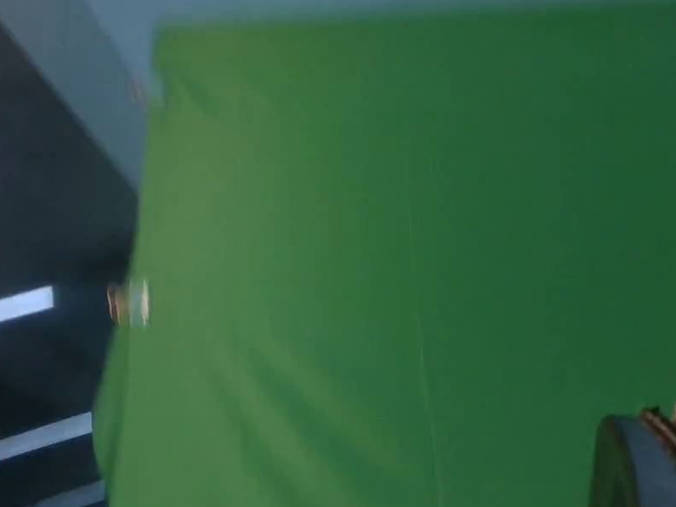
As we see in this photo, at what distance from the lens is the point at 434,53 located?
0.705m

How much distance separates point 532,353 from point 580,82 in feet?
0.819

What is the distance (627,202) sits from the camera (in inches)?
24.52

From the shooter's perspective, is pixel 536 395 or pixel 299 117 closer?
pixel 536 395

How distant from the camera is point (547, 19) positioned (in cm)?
69.9

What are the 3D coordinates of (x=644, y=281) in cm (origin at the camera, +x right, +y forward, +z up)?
(24.2, 59.5, -2.2)

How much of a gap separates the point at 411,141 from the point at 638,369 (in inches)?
10.56

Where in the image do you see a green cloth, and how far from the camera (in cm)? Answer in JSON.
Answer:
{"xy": [421, 258], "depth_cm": 63.3}

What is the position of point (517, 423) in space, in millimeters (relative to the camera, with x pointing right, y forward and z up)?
(135, 571, -128)

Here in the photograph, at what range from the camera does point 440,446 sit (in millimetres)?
575

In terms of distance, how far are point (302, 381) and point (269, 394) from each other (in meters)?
0.028

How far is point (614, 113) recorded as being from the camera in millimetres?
656

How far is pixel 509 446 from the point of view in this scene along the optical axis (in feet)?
1.857

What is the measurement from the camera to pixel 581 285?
1.977 feet

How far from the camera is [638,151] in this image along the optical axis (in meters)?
0.639

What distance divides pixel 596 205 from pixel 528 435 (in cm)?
19.9
